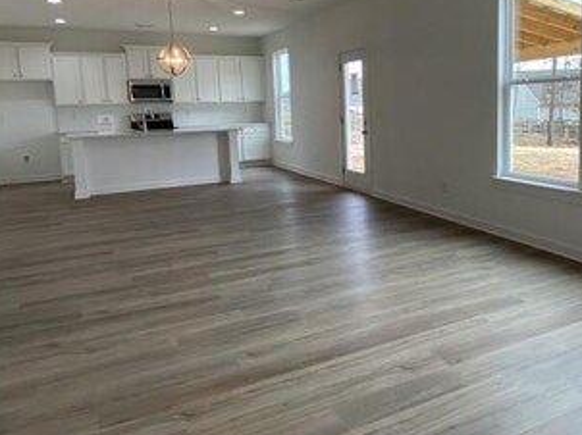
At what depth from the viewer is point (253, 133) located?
1044 centimetres

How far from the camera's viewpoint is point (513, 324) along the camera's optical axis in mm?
2827

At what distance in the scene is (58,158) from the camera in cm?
953

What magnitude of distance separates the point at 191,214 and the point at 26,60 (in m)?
4.82

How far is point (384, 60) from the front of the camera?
19.9ft

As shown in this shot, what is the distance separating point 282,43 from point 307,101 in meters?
1.54

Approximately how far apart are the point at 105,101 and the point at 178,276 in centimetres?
635

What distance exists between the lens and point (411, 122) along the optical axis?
572 centimetres

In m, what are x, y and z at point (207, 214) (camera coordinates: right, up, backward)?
(-0.93, 0.08, -6.20)

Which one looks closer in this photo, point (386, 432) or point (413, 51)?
point (386, 432)

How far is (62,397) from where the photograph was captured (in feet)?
8.53

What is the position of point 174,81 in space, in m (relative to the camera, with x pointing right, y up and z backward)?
(-2.11, 2.61, -9.68)

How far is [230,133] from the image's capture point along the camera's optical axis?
825cm

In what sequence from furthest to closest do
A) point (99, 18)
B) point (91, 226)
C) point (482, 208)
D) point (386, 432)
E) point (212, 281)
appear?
point (99, 18)
point (91, 226)
point (482, 208)
point (212, 281)
point (386, 432)

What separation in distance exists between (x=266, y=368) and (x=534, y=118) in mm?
3159

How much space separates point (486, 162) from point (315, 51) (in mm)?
4186

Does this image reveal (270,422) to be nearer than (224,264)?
Yes

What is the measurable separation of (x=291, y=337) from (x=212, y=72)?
7915 millimetres

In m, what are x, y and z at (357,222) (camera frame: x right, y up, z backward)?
(0.75, -0.03, -5.42)

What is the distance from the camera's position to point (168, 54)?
6.96m

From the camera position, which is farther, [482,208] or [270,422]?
[482,208]

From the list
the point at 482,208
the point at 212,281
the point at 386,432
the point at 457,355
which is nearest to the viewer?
the point at 386,432

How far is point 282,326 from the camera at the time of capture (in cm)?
310
